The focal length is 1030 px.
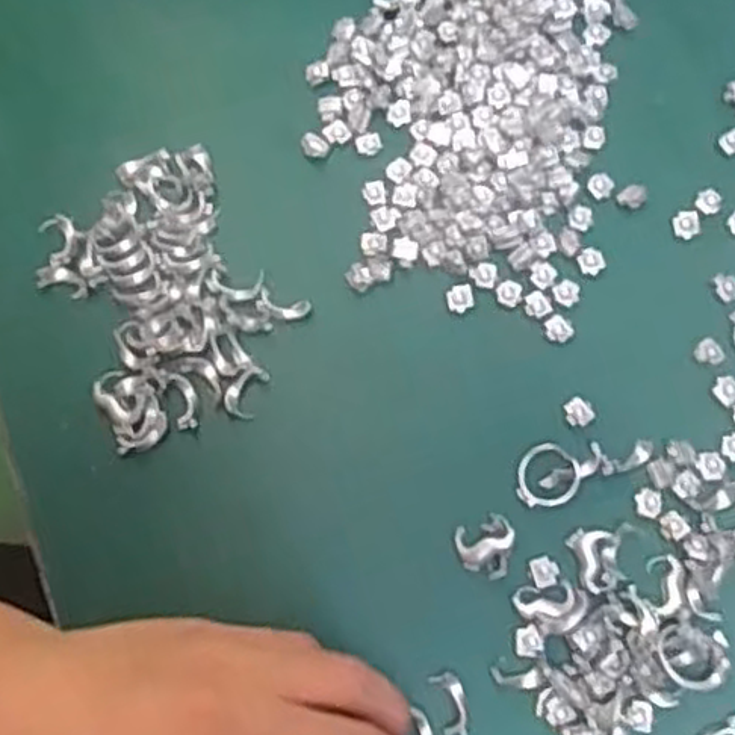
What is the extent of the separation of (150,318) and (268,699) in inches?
5.48

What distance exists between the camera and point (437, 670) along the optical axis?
32.9 cm

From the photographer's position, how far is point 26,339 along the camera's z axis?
357 mm

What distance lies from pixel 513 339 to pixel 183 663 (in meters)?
0.153

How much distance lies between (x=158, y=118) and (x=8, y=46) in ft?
0.215

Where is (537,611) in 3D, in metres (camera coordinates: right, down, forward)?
(0.055, 0.078, 0.332)

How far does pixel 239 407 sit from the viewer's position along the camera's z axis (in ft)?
1.158

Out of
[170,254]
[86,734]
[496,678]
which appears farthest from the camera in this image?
[170,254]

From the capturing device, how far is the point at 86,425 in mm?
350

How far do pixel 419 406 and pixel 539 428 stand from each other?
0.041 metres

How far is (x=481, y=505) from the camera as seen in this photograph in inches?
13.53

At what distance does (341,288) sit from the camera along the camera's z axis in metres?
0.361

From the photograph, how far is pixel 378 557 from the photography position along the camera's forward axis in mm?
341

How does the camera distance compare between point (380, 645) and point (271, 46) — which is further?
point (271, 46)

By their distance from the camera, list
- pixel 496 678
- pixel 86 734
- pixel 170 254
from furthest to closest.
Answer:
1. pixel 170 254
2. pixel 496 678
3. pixel 86 734

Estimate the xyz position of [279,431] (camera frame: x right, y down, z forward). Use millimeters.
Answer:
(-30, 22, 353)

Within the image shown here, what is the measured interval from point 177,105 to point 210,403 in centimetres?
11.6

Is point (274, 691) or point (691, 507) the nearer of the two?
point (274, 691)

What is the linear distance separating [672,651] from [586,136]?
0.180 metres

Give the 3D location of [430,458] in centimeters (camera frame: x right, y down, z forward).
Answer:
(2.1, 3.1, 34.9)

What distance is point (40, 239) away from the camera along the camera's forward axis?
366mm

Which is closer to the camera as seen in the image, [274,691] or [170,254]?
[274,691]

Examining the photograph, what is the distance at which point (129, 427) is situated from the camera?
1.138ft
